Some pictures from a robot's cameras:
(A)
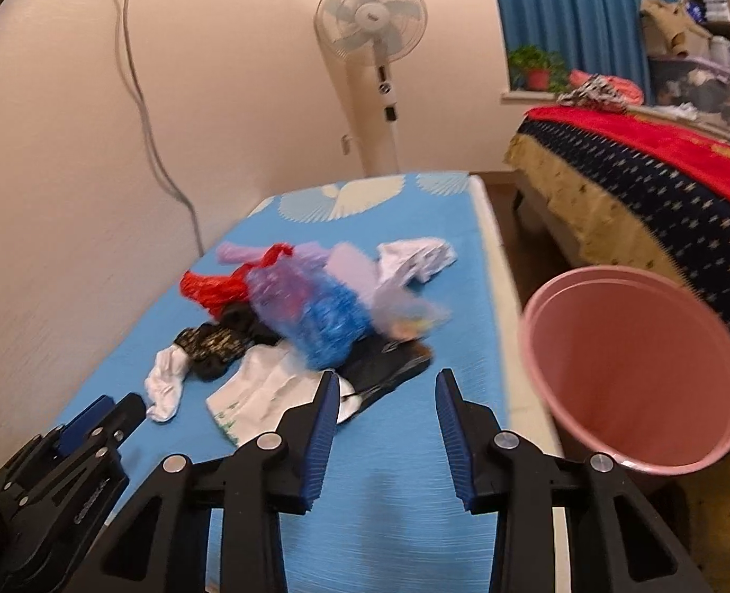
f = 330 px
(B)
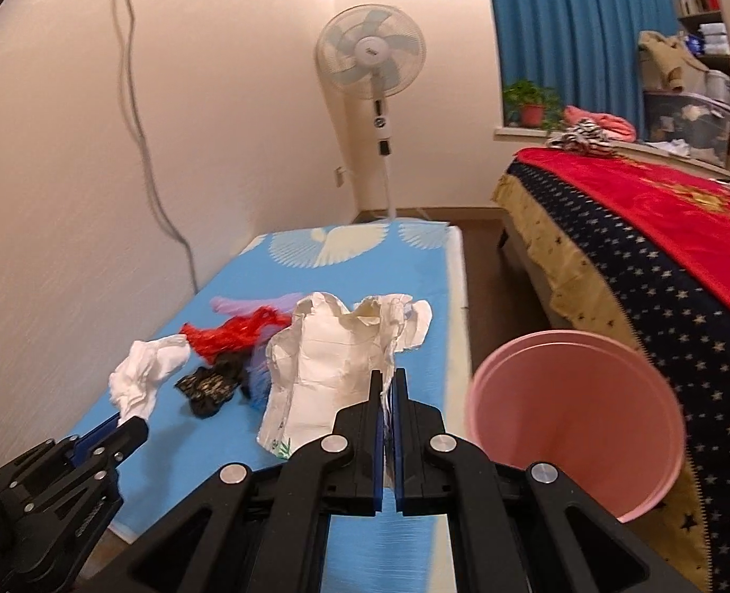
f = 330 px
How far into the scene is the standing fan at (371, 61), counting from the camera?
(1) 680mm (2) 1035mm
2
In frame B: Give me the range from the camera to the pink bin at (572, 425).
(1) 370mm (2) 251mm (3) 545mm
1
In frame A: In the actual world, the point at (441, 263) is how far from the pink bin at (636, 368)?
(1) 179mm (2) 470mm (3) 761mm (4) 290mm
4
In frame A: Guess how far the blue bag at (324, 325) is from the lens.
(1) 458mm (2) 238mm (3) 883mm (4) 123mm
2
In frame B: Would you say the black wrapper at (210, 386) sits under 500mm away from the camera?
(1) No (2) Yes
2
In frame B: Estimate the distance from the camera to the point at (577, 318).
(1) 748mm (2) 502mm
2
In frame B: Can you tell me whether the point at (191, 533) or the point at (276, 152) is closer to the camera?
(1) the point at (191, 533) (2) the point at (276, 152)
1
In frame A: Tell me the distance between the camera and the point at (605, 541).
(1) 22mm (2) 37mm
2
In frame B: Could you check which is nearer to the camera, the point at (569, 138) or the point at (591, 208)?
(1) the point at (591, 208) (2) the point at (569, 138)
1
